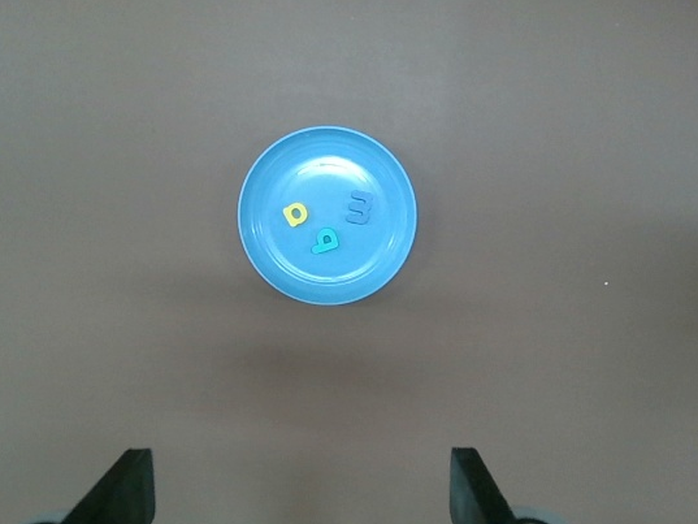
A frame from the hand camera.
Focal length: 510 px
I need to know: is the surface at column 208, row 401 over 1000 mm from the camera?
nope
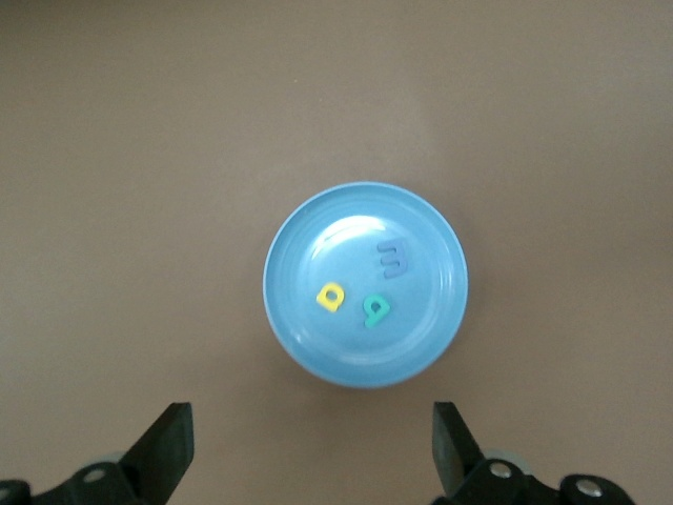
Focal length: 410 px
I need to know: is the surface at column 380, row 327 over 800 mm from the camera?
nope
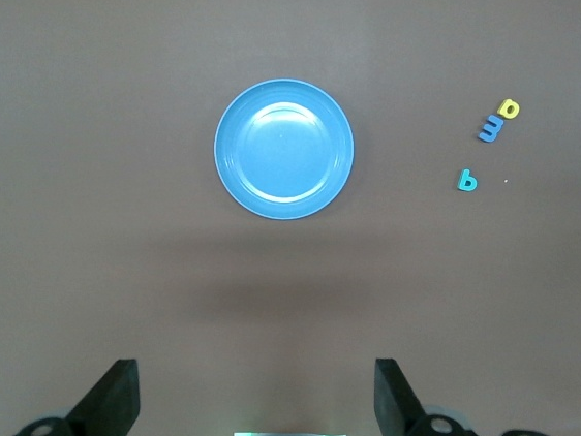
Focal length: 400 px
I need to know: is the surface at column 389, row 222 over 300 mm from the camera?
yep
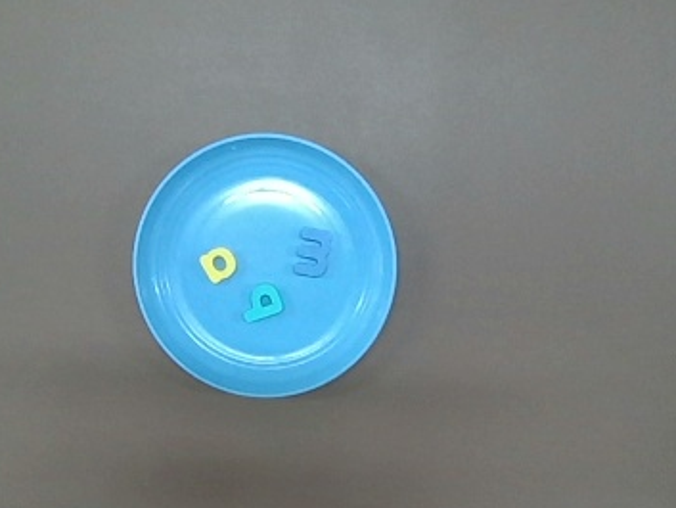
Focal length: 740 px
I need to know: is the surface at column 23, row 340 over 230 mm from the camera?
yep
